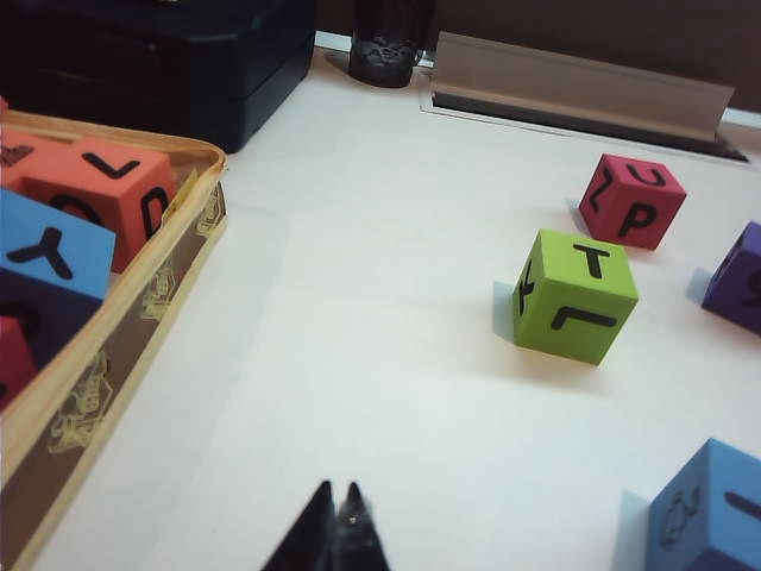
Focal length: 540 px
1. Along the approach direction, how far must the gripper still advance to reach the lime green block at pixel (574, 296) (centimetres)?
18.2 centimetres
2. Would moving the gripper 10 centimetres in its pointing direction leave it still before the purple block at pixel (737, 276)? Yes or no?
yes
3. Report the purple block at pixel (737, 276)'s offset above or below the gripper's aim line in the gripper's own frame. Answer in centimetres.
8.6 centimetres down
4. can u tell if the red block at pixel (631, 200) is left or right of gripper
right
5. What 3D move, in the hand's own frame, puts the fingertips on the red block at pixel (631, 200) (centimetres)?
18.4 centimetres to the right, 5.9 centimetres down, 31.8 centimetres forward
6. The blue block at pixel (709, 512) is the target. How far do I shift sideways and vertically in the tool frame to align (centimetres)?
11.9 centimetres to the right, 7.9 centimetres down
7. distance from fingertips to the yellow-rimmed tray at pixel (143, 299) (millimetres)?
185 millimetres
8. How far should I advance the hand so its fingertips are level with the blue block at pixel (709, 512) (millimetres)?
62 millimetres
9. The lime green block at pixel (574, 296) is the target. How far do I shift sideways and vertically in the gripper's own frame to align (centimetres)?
10.4 centimetres to the right, 6.3 centimetres down
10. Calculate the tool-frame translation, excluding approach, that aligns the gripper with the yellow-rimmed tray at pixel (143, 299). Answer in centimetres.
10.4 centimetres to the left, 4.4 centimetres down
